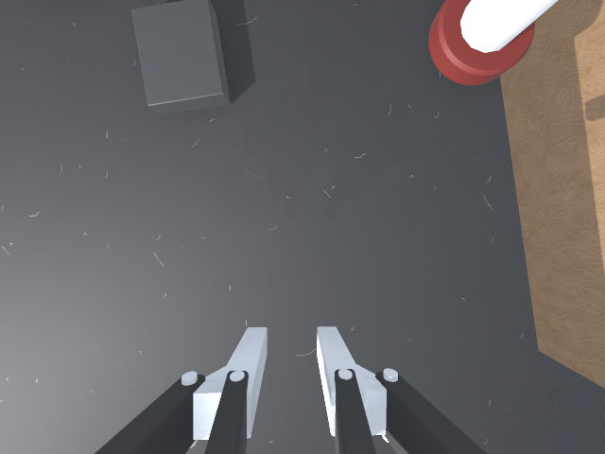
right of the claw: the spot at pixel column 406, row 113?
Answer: Yes.
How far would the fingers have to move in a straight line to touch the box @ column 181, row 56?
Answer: Roughly 0.264 m.
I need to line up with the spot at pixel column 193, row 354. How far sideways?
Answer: 0.107 m to the left.
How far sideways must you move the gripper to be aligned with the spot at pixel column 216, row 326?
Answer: 0.082 m to the left.
